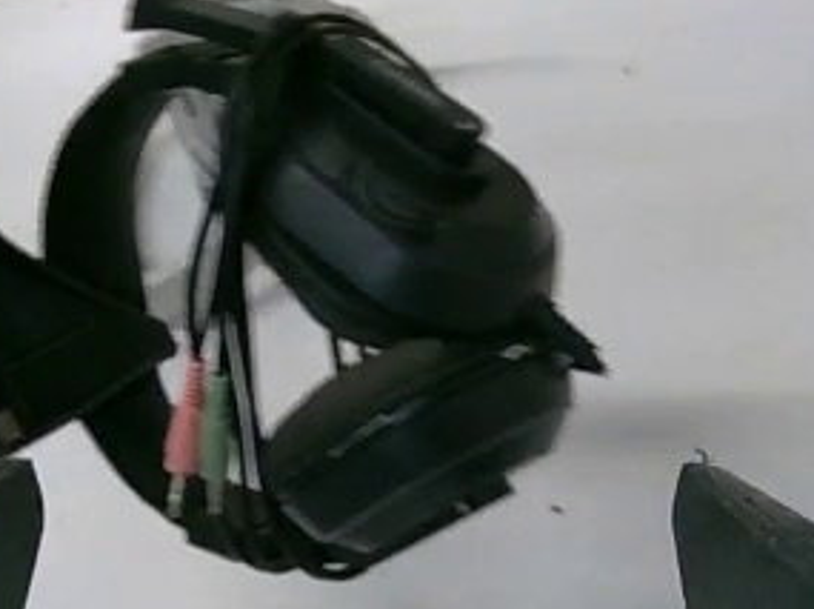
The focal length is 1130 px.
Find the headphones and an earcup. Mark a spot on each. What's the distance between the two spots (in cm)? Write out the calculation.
Headphones: at (358, 178), depth ≈ 27.4 cm
Earcup: at (429, 427), depth ≈ 26.5 cm
Gap in the image plane ≈ 6.2 cm
Depth gap = 27.4 − 26.5 = 0.9 cm
Distance = √(gap in the image plane² + depth gap²) = √(6.2² + 0.9²) = 6.3 cm
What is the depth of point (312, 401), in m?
0.285
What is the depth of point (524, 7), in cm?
66.6
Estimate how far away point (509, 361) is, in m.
0.270
